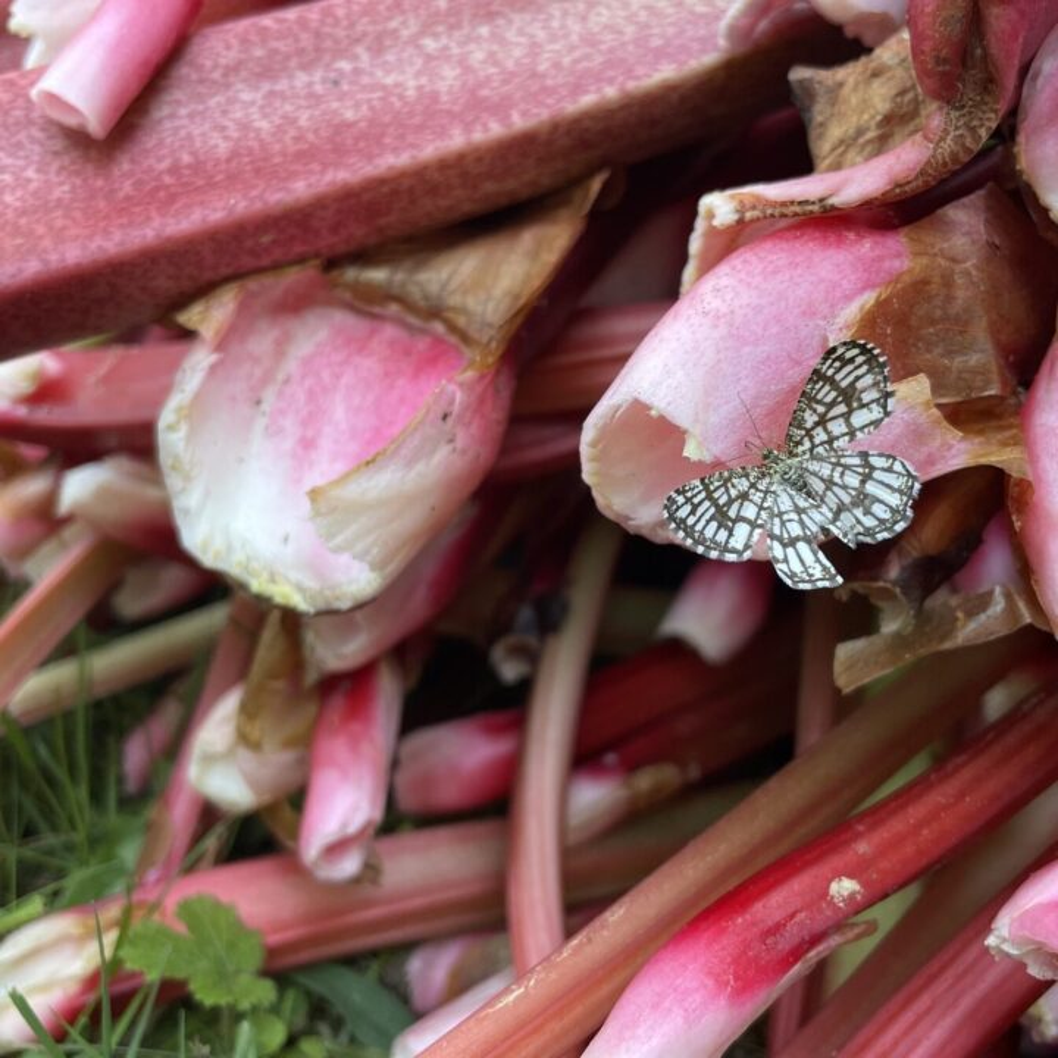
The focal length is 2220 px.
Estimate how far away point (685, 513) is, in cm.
22.0
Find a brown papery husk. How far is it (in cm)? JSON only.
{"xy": [475, 271], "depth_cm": 28.0}
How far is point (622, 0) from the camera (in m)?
0.288
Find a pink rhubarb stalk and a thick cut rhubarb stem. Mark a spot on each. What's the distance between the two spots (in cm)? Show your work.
Pink rhubarb stalk: pixel (783, 340), depth ≈ 23.8 cm
Thick cut rhubarb stem: pixel (726, 857), depth ≈ 26.4 cm
Offset in the image plane ≈ 5.9 cm
Depth offset = 26.4 - 23.8 = 2.6 cm
Straight-line distance = sqrt(offset in the image plane^2 + depth offset^2) = sqrt(5.9^2 + 2.6^2) = 6.4 cm
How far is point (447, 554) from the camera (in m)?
0.298
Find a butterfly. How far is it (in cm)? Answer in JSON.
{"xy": [808, 479], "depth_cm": 22.5}
